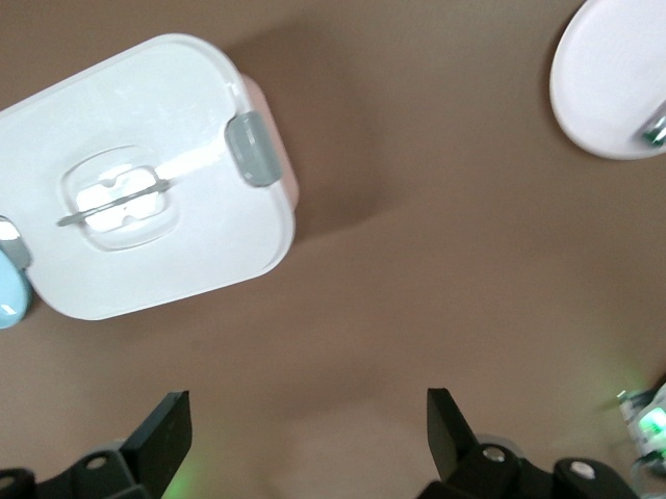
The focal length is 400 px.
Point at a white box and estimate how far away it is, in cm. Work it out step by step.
Position in the image: (157, 239)
Endpoints: (96, 66), (187, 296)
Size in the image = sqrt((187 - 96)^2 + (296 - 66)^2) = 247 px
Real size: about 24.2 cm
Distance = focal length * real size / size in the image = 400 * 24.2 / 247 = 39.2 cm
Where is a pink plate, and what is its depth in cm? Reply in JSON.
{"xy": [610, 83], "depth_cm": 43.1}
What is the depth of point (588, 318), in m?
0.537
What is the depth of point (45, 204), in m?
0.435
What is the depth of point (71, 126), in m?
0.397
